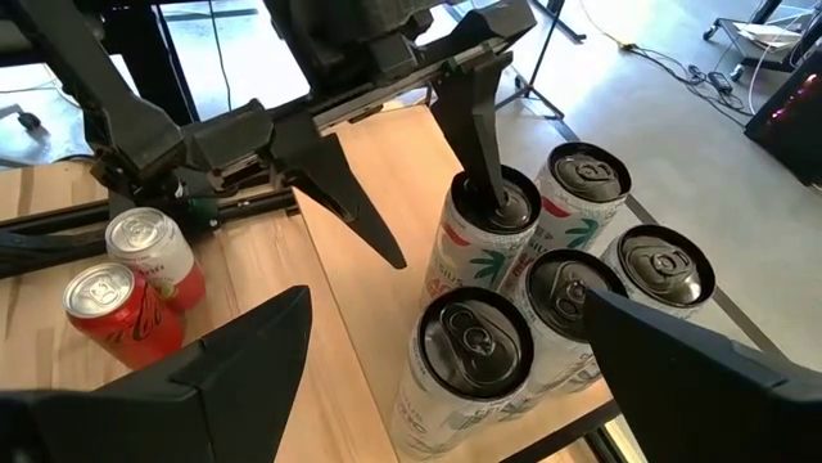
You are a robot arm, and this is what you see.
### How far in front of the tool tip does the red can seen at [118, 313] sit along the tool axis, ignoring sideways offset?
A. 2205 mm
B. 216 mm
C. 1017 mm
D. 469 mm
B

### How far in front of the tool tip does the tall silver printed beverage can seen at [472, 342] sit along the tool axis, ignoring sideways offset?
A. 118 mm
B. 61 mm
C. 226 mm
B

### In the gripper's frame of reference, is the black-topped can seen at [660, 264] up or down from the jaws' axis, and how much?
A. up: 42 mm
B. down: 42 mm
B

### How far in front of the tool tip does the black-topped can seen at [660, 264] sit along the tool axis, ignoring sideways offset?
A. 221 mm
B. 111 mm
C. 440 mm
B

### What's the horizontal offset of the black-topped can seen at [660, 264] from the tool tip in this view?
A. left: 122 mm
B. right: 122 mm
B

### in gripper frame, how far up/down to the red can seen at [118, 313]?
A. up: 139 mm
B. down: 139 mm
B

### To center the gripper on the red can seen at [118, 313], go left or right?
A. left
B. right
A

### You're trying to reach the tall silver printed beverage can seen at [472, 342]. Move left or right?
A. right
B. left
A

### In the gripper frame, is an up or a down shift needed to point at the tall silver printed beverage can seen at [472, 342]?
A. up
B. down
B

